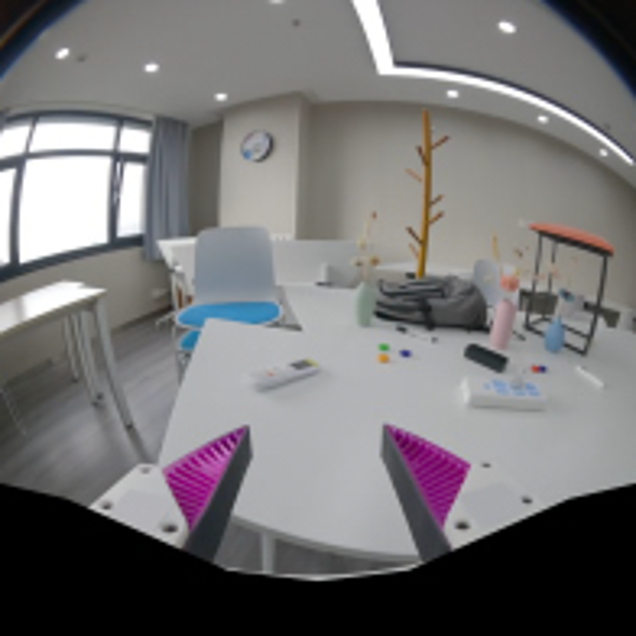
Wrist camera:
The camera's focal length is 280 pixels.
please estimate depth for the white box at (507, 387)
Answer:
515 mm
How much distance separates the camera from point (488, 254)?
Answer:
2629 mm
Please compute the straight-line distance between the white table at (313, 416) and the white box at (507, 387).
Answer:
434 mm
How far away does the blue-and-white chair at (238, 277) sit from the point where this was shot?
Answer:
1412 mm
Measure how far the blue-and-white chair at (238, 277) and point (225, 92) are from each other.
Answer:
2352 mm
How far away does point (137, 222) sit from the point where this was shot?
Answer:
2769 mm
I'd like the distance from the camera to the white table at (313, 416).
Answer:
488 mm
